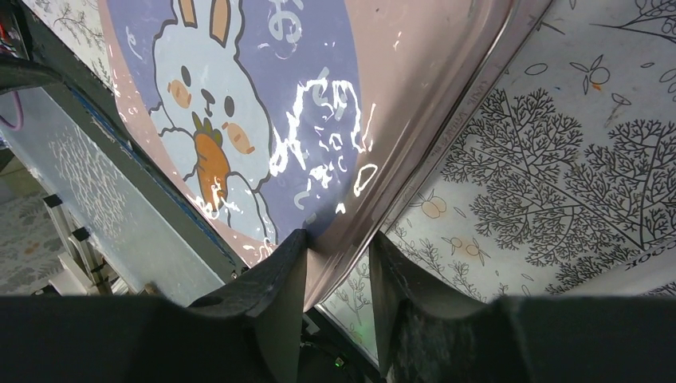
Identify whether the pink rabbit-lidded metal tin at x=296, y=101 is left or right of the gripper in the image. left
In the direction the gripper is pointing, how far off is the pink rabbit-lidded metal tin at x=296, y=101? 2.1 cm
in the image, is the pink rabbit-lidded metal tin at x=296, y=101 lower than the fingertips no
